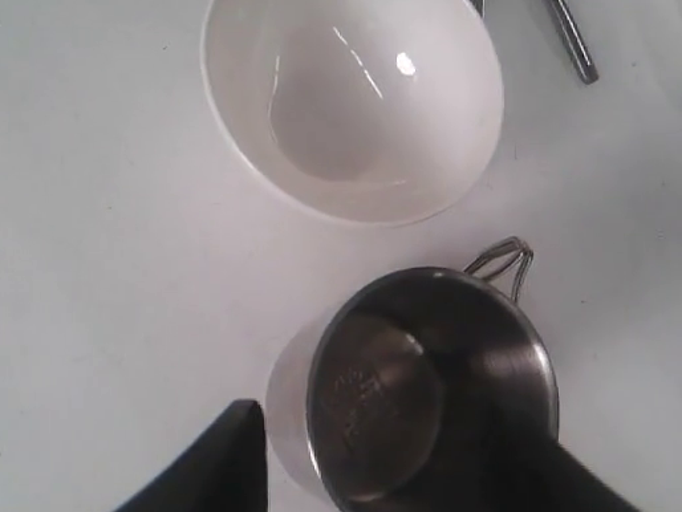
[request] Sideways, where's the white bowl located at (358,96) compared to the fingertips (centimeters)? Reply in plain English.
[reply] In the left-right direction, the white bowl located at (358,96) is displaced from the claw by 0.5cm left.
[request] find the forward offset of the white bowl located at (358,96) from the fingertips along the approach axis
(Unit: centimeters) Reply in plain English.
[reply] The gripper's remaining advance to be level with the white bowl located at (358,96) is 18.8cm.
[request] What is the vertical displacement of the white bowl located at (358,96) from the gripper axis in the end effector's frame (centimeters)? Reply in plain English.
[reply] On the wrist cam picture, the white bowl located at (358,96) is away from where the fingers aim, vertically, by 4.5cm up.
